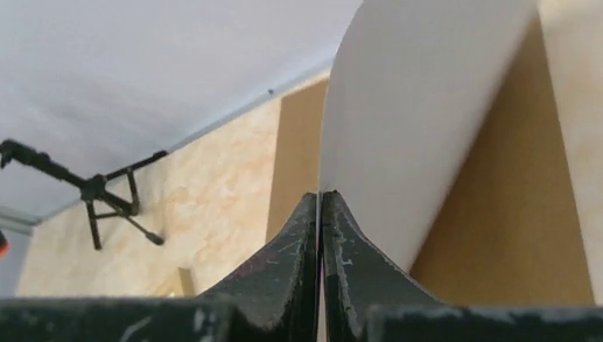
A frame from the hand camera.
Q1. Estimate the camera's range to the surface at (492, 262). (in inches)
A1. 14.4 in

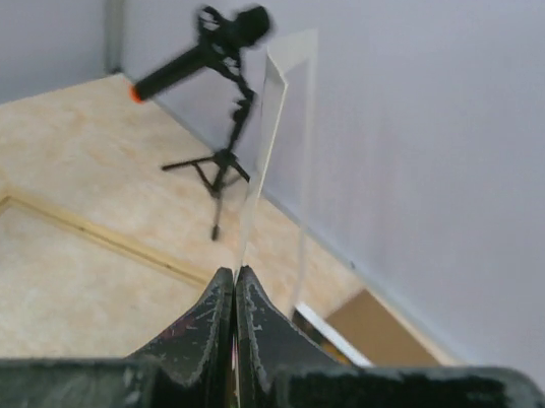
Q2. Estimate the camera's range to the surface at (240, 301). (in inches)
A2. 4.4 in

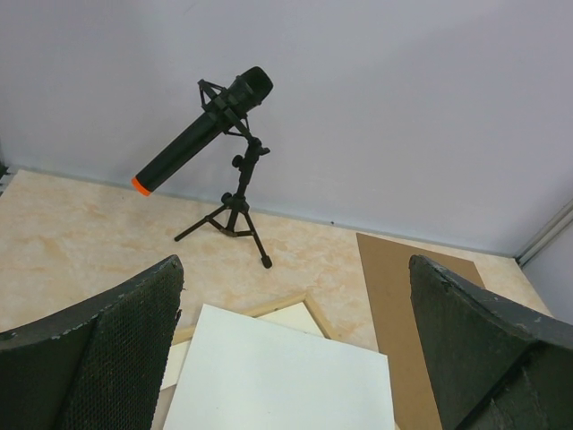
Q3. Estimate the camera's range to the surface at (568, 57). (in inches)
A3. 25.6 in

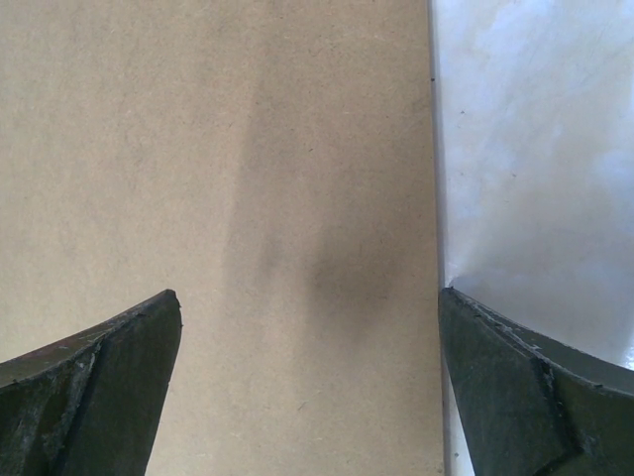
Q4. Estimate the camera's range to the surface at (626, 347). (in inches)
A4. 4.9 in

